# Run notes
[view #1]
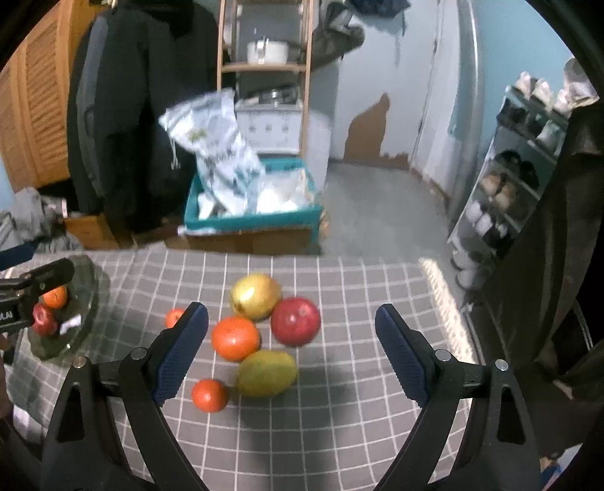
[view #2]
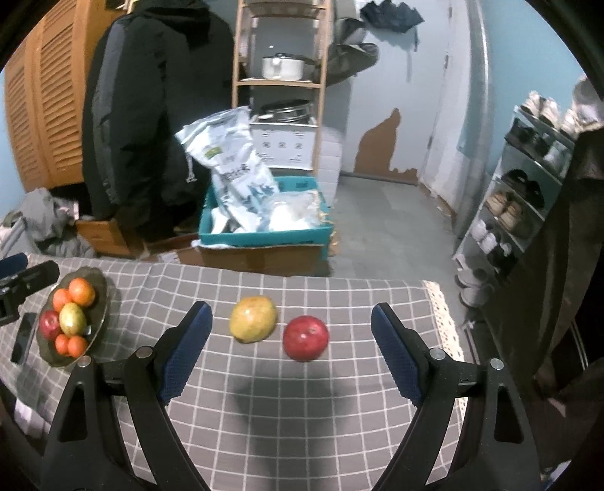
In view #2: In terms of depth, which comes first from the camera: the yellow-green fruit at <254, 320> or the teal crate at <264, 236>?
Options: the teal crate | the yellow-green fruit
the yellow-green fruit
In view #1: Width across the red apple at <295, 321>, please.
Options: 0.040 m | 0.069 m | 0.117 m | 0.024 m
0.069 m
